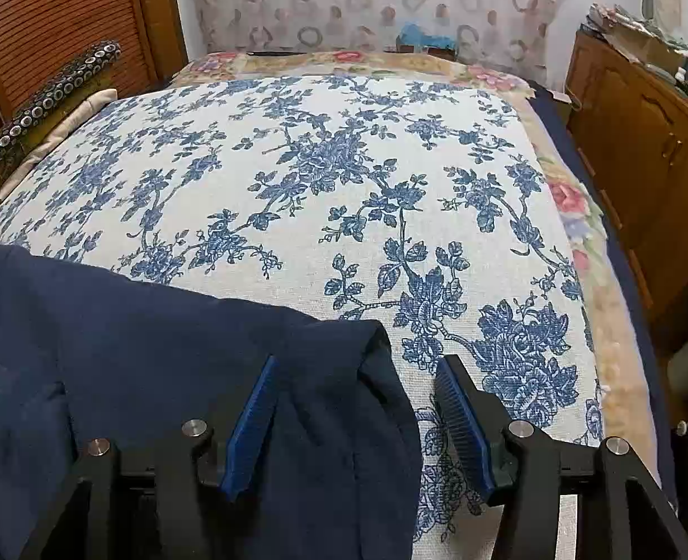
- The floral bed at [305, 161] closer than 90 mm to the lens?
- no
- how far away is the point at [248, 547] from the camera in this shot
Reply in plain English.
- About 76 mm.
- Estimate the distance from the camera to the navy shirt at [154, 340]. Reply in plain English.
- The camera is 123 mm from the navy shirt at [154, 340].
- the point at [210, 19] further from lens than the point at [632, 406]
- yes
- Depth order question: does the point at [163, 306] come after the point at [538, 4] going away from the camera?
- no
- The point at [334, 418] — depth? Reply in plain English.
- 107 mm from the camera.
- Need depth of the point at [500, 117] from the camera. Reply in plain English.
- 248 mm, roughly.
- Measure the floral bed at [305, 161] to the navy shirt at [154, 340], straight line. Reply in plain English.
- About 145 mm.
